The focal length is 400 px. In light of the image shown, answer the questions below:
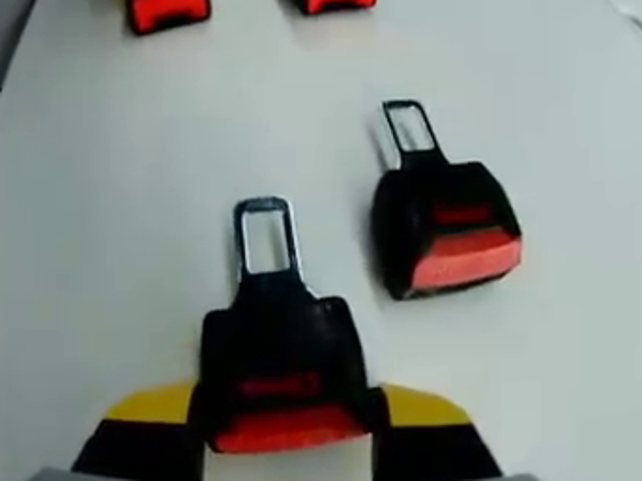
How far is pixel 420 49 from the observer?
0.680 ft

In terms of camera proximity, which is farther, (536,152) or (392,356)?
(536,152)

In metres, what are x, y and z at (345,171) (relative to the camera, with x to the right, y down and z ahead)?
(0.011, -0.029, 0.166)

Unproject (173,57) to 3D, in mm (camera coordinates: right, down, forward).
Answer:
(-80, -101, 189)

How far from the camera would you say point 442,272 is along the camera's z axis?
132 millimetres

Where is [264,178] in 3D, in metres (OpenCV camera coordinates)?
(-0.023, -0.025, 0.161)

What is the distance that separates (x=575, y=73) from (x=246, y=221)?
0.820ft

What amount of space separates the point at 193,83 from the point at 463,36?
0.170m

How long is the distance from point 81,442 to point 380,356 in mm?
112

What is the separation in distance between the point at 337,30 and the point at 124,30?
5.25 inches

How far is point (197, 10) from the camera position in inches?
7.64

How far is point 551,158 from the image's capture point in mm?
182

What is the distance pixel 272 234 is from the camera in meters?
0.150

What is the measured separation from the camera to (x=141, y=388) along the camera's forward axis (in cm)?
12.1

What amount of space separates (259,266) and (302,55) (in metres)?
0.121

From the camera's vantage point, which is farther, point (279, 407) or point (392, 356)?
point (392, 356)

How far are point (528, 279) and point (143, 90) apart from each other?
20.4 centimetres

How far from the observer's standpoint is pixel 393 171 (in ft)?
0.483

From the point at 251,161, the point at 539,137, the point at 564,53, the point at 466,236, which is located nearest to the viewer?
the point at 466,236

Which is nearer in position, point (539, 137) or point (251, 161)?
point (251, 161)

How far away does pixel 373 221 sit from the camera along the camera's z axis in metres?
0.154

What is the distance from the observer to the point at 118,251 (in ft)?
0.462

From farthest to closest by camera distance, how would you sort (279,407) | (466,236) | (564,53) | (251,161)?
(564,53)
(251,161)
(466,236)
(279,407)
